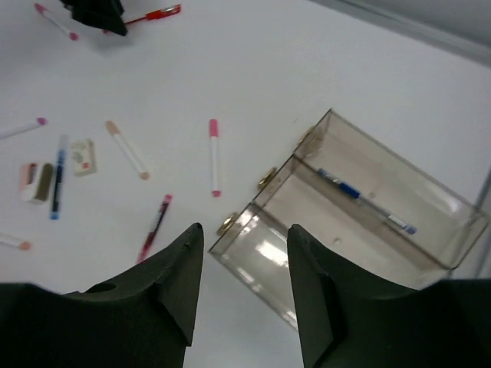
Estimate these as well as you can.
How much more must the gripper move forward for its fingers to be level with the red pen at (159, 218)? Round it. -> About 18 cm along the axis.
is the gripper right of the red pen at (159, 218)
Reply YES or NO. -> YES.
